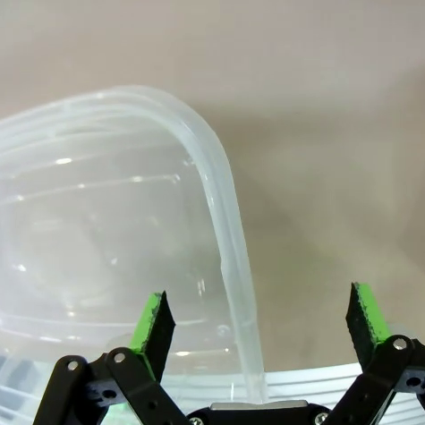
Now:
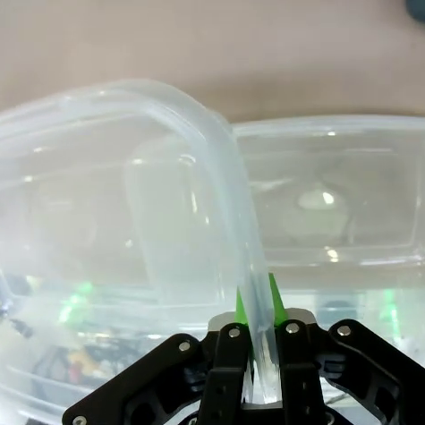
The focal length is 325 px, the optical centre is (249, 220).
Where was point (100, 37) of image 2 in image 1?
out of view
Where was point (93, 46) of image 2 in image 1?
out of view
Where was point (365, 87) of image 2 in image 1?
out of view
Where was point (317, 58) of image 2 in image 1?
out of view
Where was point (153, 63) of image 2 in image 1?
out of view
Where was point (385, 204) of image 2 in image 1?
out of view
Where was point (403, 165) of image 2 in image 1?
out of view
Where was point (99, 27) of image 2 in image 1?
out of view
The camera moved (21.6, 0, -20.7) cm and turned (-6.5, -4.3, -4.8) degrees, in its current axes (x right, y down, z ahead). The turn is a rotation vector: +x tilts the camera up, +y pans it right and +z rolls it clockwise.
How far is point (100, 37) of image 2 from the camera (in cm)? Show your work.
In image 1: out of view, so can't triangulate
Estimated depth ~ 30.9 cm
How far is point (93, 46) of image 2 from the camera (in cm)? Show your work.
In image 1: out of view, so can't triangulate
Estimated depth ~ 31.4 cm
